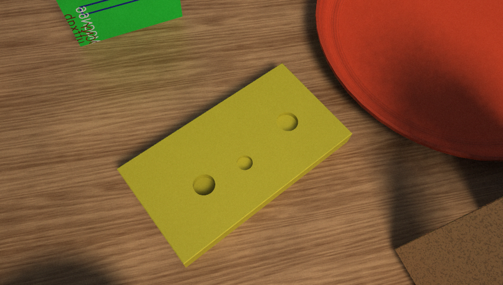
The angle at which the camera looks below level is 64°.
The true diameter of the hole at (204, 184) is 1.4 centimetres.
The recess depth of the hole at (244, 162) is 0.4 centimetres.
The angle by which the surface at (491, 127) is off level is 0°.
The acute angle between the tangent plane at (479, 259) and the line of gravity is 23°.
